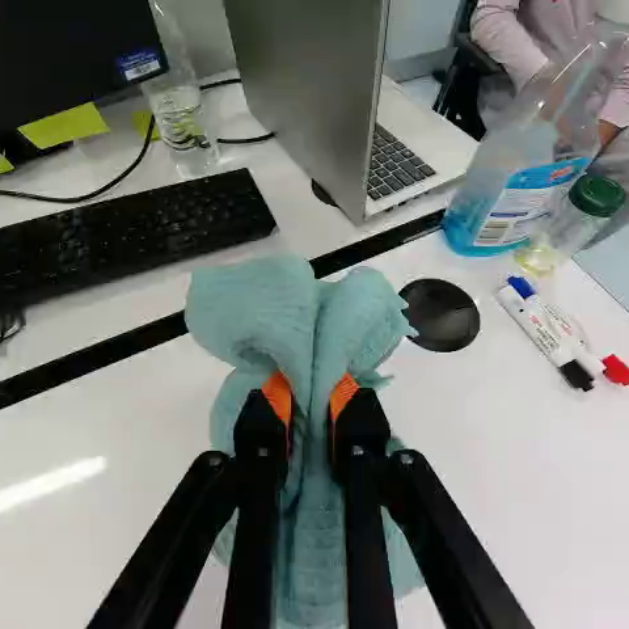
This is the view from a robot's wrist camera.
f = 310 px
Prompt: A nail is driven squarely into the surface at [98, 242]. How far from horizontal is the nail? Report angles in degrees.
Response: 87

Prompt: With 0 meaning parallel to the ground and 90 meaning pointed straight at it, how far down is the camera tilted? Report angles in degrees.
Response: 61

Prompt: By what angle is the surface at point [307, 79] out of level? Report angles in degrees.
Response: 90

